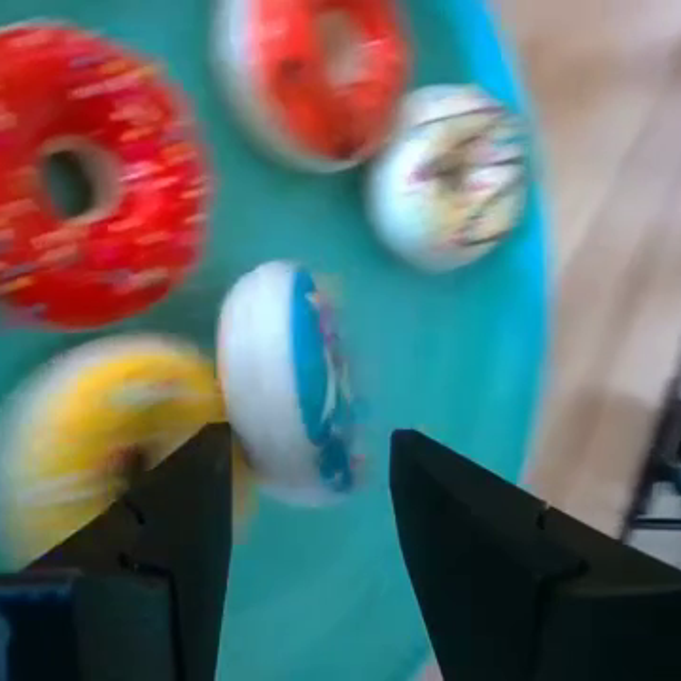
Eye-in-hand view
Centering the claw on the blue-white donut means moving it 0.2 in left and 0.7 in up.
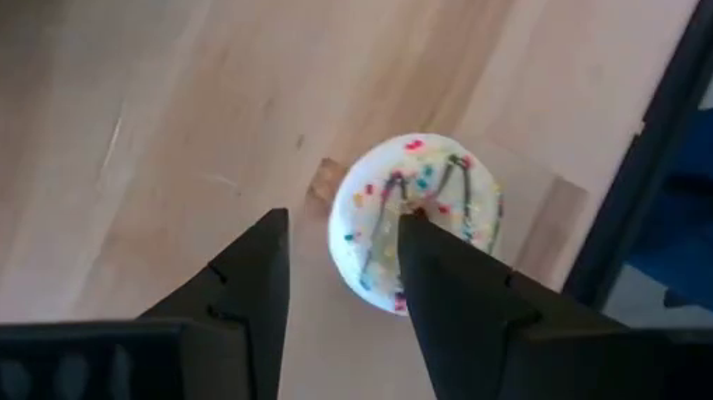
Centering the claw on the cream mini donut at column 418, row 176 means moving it 0.6 in right and 0.5 in up.
